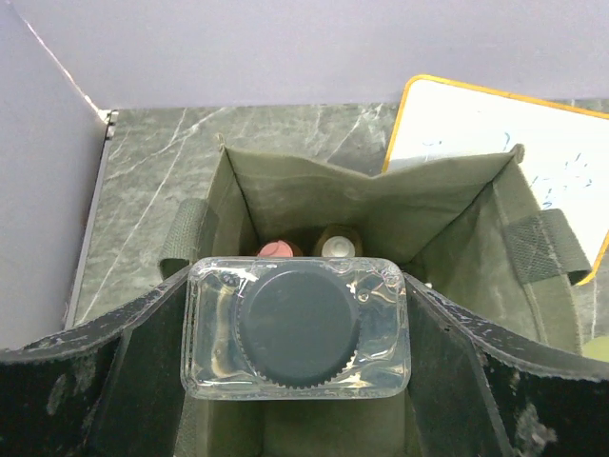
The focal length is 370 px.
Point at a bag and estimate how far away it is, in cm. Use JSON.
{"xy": [460, 221], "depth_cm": 31.9}
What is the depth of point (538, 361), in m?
0.065
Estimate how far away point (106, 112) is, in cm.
64.0
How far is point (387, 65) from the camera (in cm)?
56.3
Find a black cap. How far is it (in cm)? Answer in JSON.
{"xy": [299, 313], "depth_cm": 10.3}
